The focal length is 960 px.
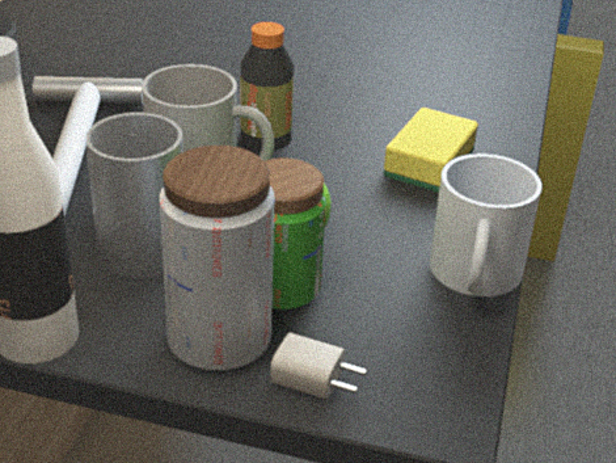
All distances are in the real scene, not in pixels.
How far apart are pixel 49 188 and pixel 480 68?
24.84 inches

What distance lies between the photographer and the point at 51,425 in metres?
1.626

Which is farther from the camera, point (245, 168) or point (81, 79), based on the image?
point (81, 79)

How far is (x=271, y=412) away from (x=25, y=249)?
0.197 m

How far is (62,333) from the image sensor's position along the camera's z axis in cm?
68.9

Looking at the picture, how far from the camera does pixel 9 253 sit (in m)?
0.632

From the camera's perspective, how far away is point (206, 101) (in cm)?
88.7

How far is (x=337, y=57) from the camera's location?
1121 mm

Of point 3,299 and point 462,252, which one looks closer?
point 3,299

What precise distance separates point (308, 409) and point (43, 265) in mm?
204

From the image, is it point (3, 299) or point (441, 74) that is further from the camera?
point (441, 74)

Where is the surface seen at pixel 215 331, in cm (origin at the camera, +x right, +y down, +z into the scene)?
(-6.3, 6.8, 66.2)

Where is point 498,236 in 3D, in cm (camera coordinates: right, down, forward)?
(14.6, 0.4, 73.8)

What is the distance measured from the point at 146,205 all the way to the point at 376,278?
0.195 meters

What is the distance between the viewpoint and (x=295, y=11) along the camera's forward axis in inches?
48.27

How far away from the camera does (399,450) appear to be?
63.7 centimetres

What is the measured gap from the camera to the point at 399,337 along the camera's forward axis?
0.728 m
